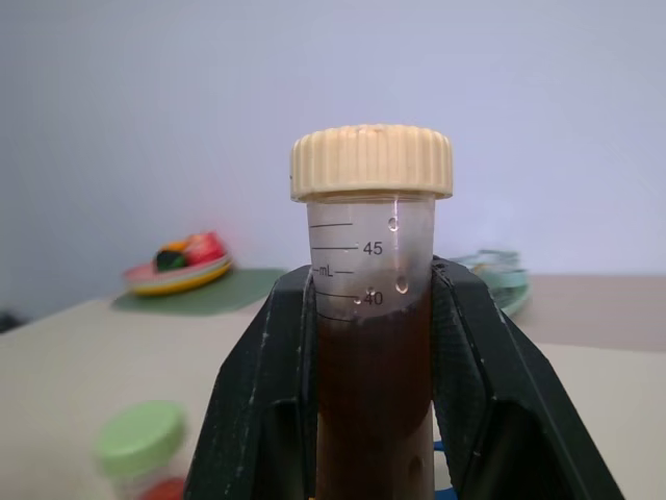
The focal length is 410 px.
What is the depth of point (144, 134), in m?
0.81
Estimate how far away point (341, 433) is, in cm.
8.4
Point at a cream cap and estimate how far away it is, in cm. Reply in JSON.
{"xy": [361, 156], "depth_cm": 7.3}
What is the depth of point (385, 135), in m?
0.07
